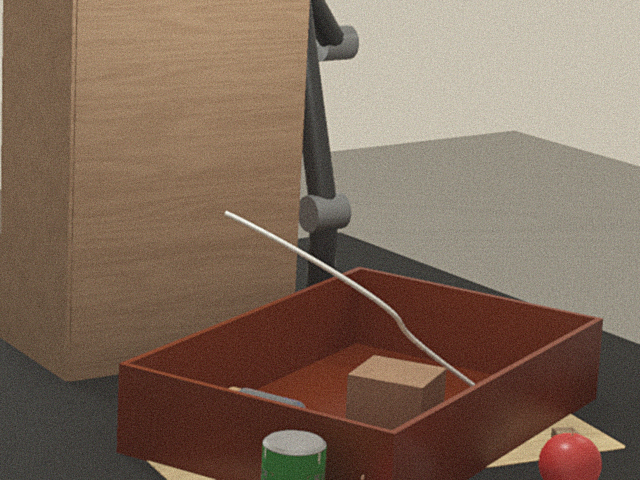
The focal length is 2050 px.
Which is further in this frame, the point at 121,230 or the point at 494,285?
the point at 494,285

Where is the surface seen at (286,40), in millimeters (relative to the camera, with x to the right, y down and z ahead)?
(-48, -286, 2935)

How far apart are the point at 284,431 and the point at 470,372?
64.5 cm

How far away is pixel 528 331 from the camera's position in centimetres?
294.7

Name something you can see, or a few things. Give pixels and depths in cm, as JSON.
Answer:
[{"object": "box", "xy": [393, 391], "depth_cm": 266.0}]

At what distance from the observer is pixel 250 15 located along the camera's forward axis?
2.892m

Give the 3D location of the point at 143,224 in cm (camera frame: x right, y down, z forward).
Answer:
(-24.8, -2.2, 288.0)

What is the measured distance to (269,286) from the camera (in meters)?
3.024

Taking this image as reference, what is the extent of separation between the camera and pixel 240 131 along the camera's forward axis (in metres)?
2.930

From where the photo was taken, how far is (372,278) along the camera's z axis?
3068 millimetres

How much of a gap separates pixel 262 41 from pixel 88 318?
0.463 meters

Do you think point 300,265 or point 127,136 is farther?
point 300,265

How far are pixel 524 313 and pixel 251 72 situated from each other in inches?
20.54

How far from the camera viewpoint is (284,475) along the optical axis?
235.5 cm

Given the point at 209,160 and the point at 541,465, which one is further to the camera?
the point at 209,160

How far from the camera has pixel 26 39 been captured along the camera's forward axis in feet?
9.429

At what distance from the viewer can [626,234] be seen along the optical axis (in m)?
7.289

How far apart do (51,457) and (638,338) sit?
12.207 ft
